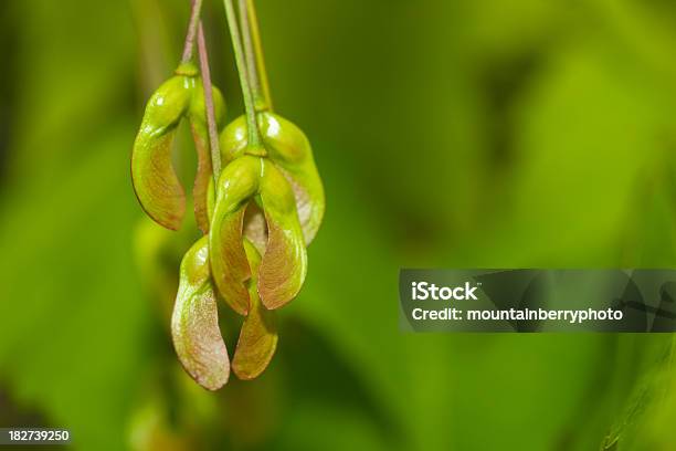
What depth does the camera see the thin stem near column 209, row 107 at?
Estimated at 17.8 cm.
What depth does the camera see the green seed pod near column 158, row 149 at?
Estimated at 17.8 cm.
What depth does the camera see the spot at pixel column 214, row 356 at?
Estimated at 17.8 cm.
What depth does the camera see the spot at pixel column 200, row 294 at?
Estimated at 17.8 cm.
What depth does the camera see the spot at pixel column 673, row 252 at?
Estimated at 23.5 cm.
What depth does the camera see the spot at pixel column 151, row 161 at?
Estimated at 17.8 cm.
What's the length of the vector from the green seed pod near column 158, row 149 to the spot at pixel column 214, row 356?
Straight line: 2.8 cm.
Tell me how far it is between the thin stem near column 209, row 107 and the spot at pixel column 673, row 252.
About 9.5 cm.
